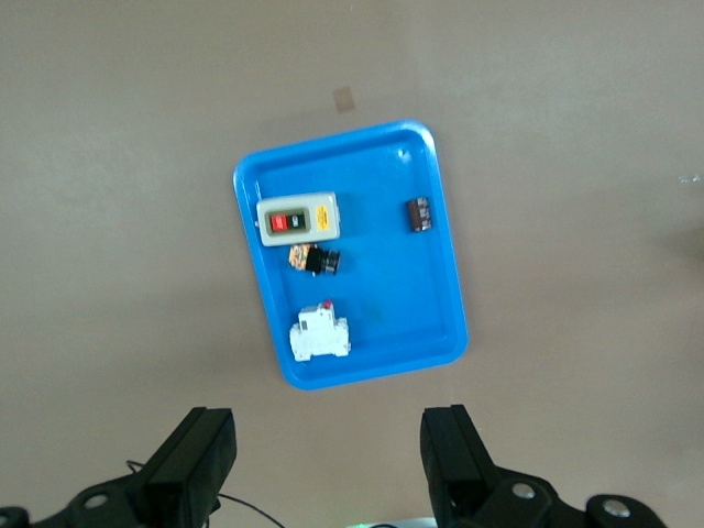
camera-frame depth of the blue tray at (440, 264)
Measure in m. Its depth is about 0.582 m.
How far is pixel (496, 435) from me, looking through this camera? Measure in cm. Depth: 64.7 cm.
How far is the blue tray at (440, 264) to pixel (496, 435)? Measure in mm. Close to 285 mm.
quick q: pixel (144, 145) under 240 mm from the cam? no
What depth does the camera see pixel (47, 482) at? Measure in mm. 668 mm or so.
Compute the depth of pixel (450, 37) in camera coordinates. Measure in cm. It's about 54.6 cm away.
